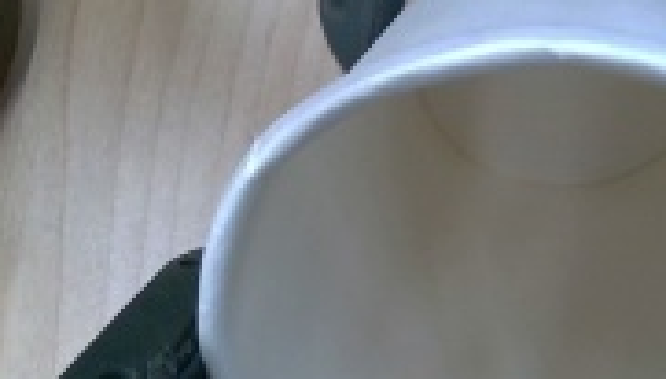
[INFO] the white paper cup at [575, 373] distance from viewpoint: 10 centimeters
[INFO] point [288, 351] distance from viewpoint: 9 centimeters
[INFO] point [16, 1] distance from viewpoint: 21 centimeters
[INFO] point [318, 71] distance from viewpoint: 20 centimeters
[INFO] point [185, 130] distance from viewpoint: 20 centimeters
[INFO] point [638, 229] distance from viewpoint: 12 centimeters
